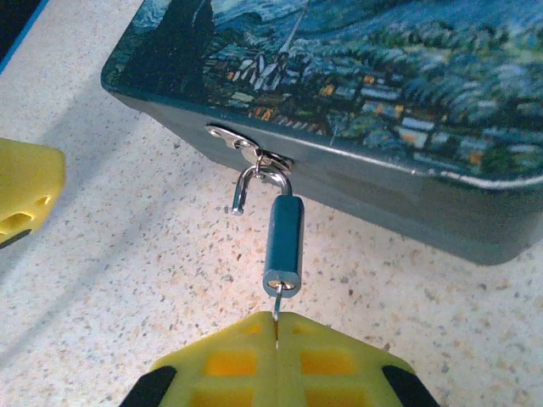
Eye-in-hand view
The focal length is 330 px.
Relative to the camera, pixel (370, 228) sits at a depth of 5.6 inches.
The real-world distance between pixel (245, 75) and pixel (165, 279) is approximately 5.1 inches.
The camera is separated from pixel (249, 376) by 2.4 inches.
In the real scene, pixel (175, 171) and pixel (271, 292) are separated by 5.6 inches, point to point.
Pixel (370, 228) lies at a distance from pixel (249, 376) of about 3.8 inches.
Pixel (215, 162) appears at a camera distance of 7.7 inches.
